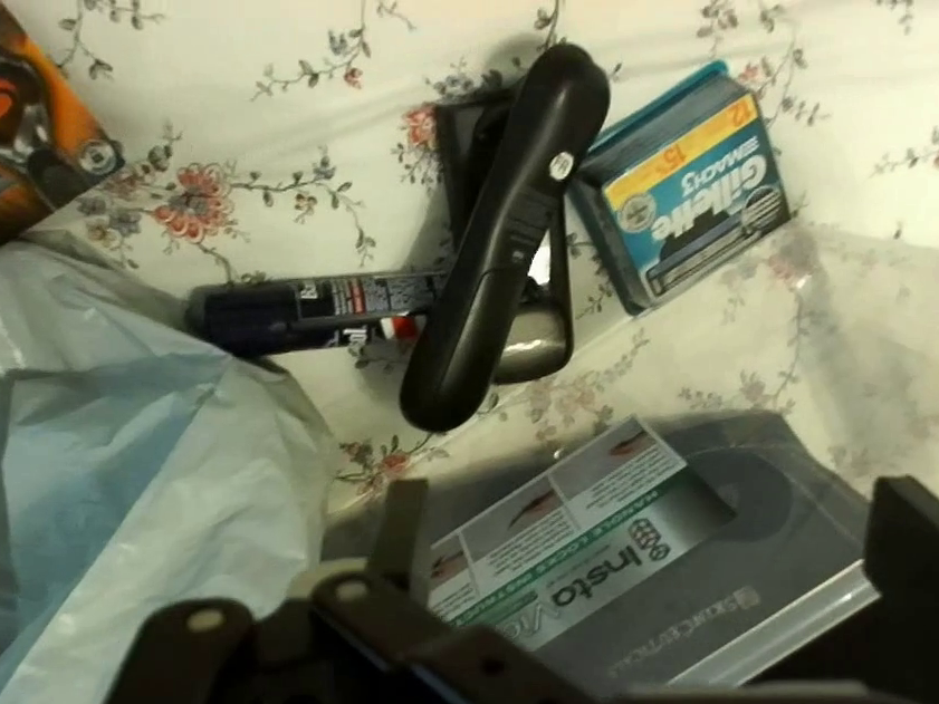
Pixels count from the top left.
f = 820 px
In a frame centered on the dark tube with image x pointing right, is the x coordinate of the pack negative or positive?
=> Positive
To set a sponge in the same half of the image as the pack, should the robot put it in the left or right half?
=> Right
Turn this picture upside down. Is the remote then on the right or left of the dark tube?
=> Left
